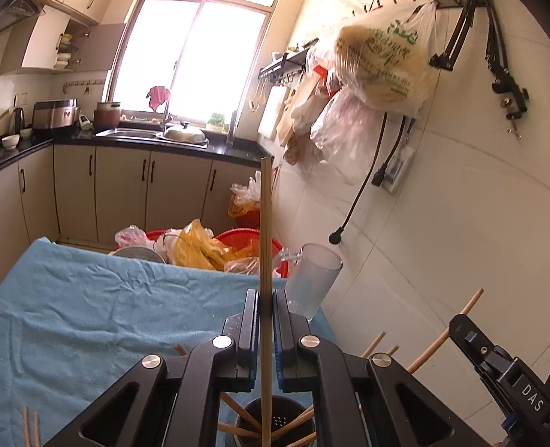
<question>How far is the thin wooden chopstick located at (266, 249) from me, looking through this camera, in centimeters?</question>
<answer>~11.4 cm</answer>
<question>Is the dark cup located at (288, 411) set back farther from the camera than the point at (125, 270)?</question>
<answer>no</answer>
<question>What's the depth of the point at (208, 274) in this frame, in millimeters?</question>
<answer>~465 mm</answer>
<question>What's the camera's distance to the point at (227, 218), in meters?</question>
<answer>~1.422 m</answer>
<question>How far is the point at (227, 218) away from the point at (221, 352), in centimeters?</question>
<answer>~138.3 cm</answer>
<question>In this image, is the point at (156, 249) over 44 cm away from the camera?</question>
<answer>yes</answer>
